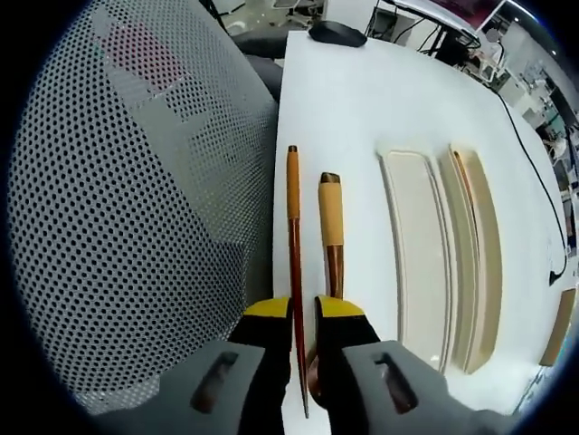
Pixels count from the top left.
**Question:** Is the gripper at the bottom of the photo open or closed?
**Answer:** Slightly open.

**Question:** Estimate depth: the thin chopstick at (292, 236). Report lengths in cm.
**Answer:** 13.5

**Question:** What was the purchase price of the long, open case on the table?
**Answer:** Cannot be determined from the photo.

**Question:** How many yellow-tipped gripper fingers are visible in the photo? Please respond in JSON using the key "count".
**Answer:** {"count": 2}

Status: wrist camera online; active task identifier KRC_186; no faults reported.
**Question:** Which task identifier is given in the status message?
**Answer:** KRC_186

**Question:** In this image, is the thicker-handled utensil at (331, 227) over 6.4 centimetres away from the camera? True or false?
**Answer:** True

